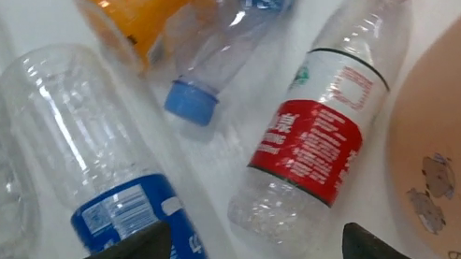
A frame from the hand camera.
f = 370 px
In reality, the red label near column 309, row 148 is 5.7 centimetres wide.
